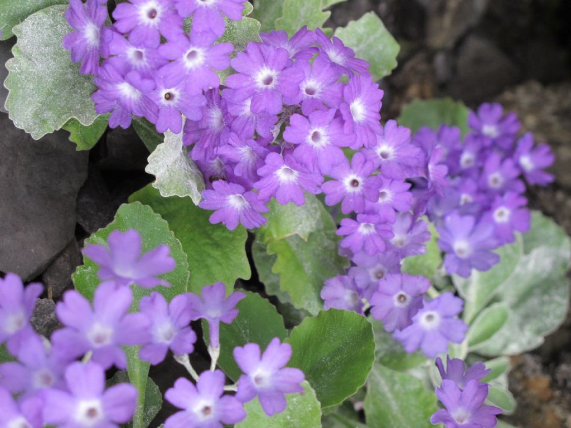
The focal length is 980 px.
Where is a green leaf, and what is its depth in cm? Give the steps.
Pixel: (46, 77)
Endpoints: (39, 10), (52, 132)
Apparent size = sqrt((52 - 39)**2 + (132 - 10)**2) = 123 px
True size ~ 3.8 cm
Distance from the camera = focal length * true size / apparent size = 980 * 3.8 / 123 = 30.3 cm
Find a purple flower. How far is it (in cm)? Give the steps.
Pixel: (100, 325)
Endpoints: (55, 331), (150, 325)
Apparent size = sqrt((150 - 55)**2 + (331 - 325)**2) = 95 px
True size ~ 2.3 cm
Distance from the camera = focal length * true size / apparent size = 980 * 2.3 / 95 = 23.7 cm
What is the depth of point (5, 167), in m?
0.314
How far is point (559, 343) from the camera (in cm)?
43.0
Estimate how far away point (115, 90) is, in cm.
28.5
